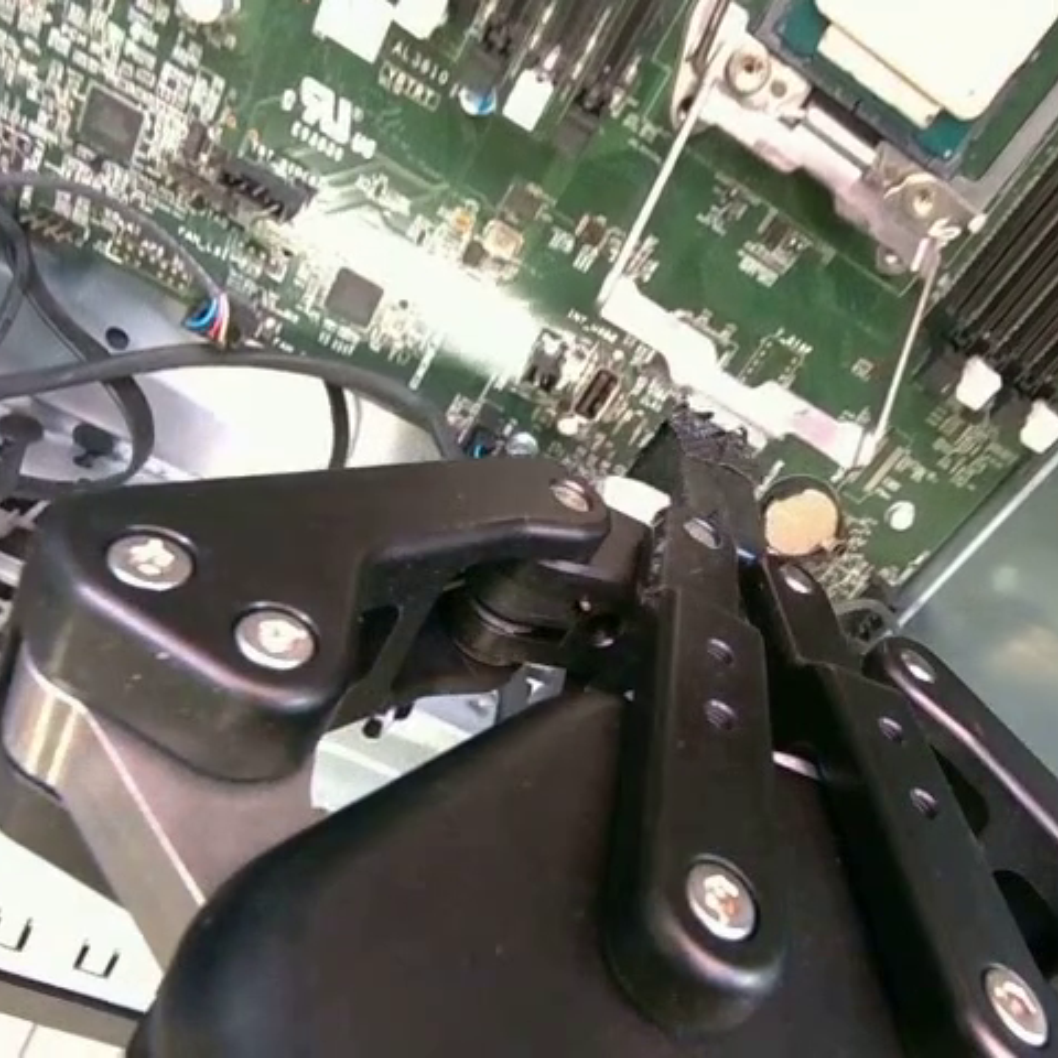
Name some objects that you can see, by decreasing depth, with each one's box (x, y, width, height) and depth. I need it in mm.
black cable: [324, 384, 29, 85]; 223 mm
black square chip: [324, 269, 60, 59]; 201 mm
black cable: [15, 249, 141, 251]; 200 mm
black square chip: [500, 183, 44, 42]; 190 mm
black square chip: [77, 86, 68, 77]; 181 mm
black memory slot: [582, 0, 84, 108]; 174 mm

